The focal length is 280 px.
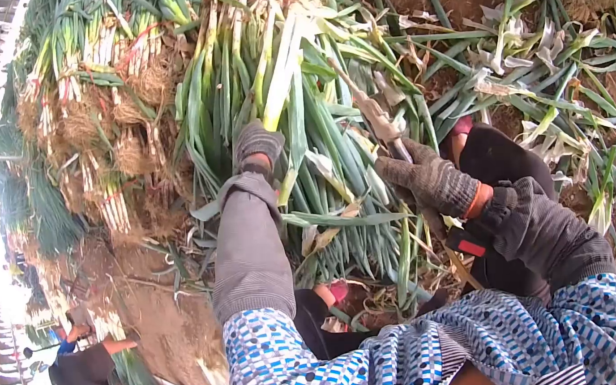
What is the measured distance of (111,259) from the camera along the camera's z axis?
1.413m

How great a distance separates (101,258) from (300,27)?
6.262ft

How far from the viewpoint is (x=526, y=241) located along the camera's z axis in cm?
24.8

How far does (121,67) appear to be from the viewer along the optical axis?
0.699 m

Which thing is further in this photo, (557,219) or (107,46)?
(107,46)

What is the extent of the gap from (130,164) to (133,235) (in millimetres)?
400

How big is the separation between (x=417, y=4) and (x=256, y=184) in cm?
77.2

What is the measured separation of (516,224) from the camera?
24.8 cm

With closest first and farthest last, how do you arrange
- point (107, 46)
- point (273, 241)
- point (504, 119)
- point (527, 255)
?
point (527, 255) → point (273, 241) → point (504, 119) → point (107, 46)

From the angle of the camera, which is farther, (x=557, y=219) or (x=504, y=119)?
(x=504, y=119)

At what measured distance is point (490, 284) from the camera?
379mm

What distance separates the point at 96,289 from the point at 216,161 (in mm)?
1770

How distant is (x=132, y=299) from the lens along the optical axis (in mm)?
1366

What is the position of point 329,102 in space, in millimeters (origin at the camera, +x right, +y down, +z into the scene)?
(50, -204, 598)

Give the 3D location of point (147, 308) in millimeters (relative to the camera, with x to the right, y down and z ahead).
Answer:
(-934, 705, 1316)

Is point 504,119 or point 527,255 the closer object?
point 527,255

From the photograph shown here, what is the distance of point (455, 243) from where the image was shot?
30.5cm

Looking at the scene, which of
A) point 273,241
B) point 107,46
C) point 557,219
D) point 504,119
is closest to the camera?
point 557,219

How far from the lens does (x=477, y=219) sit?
0.284m

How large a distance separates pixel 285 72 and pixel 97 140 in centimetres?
85.1

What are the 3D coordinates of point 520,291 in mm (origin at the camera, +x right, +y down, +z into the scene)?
(369, 183, 352)

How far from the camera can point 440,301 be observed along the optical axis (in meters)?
0.475

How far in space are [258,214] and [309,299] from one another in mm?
434
